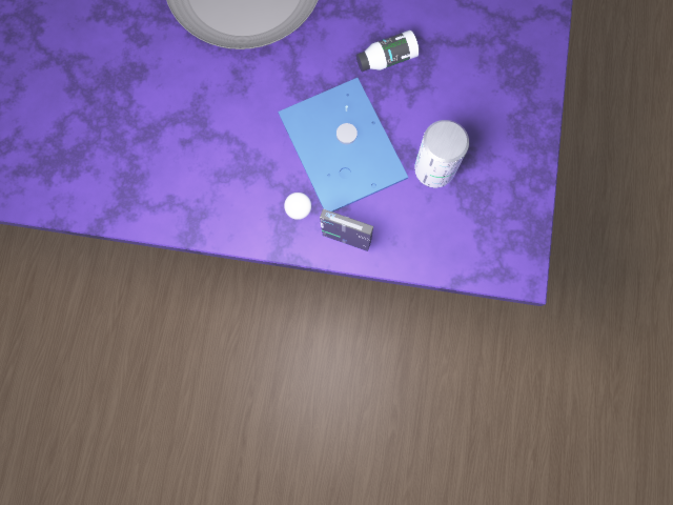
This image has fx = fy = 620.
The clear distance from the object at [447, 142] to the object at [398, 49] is 15.4 cm.
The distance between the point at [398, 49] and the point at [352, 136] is 15.9 cm.
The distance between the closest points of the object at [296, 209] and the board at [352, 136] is 1.7 cm.
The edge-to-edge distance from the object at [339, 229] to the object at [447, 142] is 13.0 cm.
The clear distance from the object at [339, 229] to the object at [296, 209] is 3.1 cm.
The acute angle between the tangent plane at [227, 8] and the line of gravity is 90°.
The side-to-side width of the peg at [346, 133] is 3.4 cm.
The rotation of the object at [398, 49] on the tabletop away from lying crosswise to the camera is 21°.
